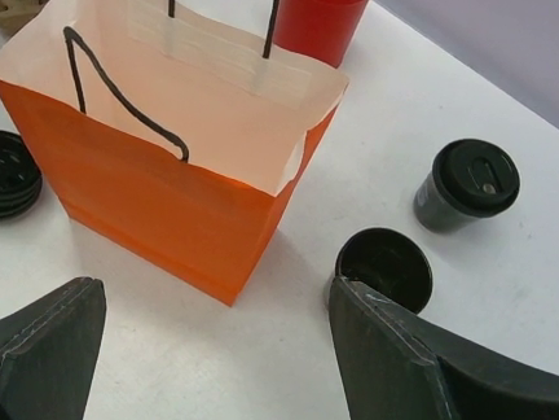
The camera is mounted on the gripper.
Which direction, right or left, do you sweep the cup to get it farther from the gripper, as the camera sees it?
right
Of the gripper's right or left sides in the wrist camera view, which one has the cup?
right
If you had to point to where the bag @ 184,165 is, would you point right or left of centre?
left
